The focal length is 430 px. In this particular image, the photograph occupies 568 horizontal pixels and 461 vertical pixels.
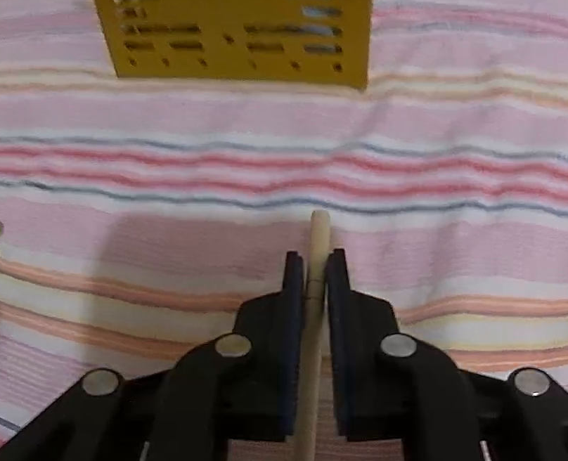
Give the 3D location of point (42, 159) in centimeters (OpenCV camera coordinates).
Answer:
(-12.5, -3.1, 19.7)

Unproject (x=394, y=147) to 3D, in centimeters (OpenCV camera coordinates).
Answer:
(4.9, -3.6, 18.3)

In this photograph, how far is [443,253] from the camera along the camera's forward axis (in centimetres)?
15.2

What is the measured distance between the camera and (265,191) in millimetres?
175

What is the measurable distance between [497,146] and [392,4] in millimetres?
144

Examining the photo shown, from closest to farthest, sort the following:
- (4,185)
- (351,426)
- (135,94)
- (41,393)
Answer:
(351,426), (41,393), (4,185), (135,94)

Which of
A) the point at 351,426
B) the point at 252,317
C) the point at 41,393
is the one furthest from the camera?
the point at 41,393

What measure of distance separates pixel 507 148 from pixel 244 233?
123 mm

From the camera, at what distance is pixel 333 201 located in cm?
17.0

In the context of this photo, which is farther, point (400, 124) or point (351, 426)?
point (400, 124)

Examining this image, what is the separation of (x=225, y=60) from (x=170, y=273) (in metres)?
0.122

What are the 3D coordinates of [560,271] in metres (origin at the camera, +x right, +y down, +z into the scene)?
(0.105, 0.020, 0.142)

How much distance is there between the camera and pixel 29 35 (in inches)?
10.91

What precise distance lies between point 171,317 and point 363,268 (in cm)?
7.0

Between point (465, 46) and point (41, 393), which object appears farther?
point (465, 46)

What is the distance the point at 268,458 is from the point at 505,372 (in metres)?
0.079

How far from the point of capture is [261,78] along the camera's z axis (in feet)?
0.726

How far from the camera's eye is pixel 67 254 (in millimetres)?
164

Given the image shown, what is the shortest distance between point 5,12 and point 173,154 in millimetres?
296

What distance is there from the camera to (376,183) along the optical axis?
6.80 inches

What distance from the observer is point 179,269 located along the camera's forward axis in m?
0.158

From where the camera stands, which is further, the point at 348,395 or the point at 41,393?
the point at 41,393

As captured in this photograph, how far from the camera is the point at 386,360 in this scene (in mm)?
79
